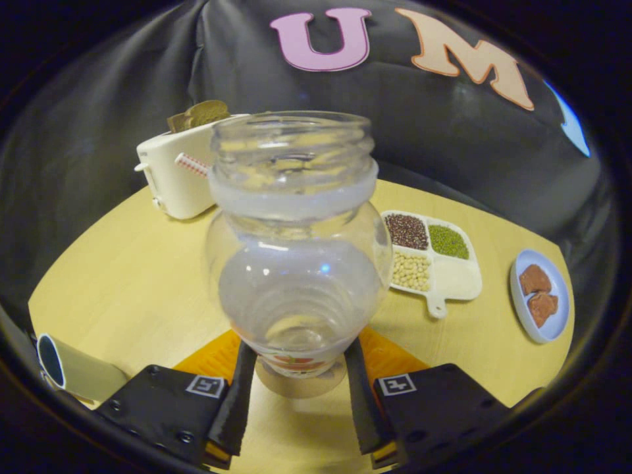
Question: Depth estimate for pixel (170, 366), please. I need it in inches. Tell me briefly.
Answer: Maybe 6.0 in.

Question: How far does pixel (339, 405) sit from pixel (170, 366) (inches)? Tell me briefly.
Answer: Close to 7.3 in.

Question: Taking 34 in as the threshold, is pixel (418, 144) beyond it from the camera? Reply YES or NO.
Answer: NO

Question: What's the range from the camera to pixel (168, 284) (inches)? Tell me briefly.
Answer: Maybe 9.5 in.

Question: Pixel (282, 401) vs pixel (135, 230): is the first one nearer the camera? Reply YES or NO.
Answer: YES

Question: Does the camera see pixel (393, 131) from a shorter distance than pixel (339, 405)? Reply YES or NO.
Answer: NO

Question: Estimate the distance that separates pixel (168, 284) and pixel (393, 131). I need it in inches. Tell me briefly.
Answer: Close to 23.5 in.

